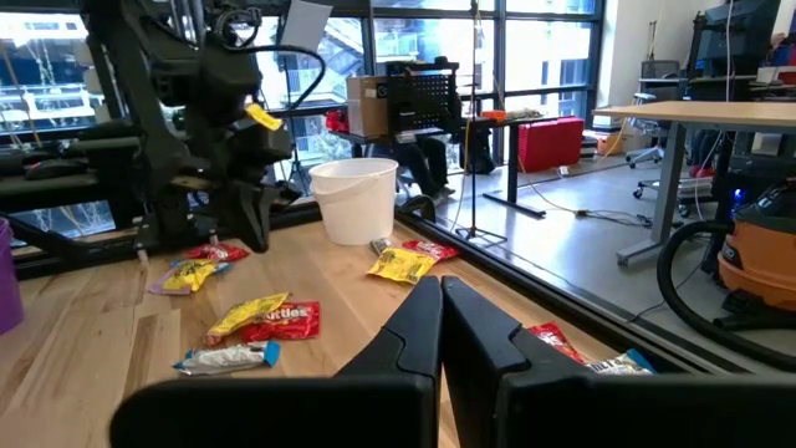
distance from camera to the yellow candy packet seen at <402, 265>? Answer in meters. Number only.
0.541

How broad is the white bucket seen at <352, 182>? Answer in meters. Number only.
0.120

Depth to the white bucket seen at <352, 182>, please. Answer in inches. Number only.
23.5

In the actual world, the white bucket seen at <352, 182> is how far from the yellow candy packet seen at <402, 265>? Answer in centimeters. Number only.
15.0

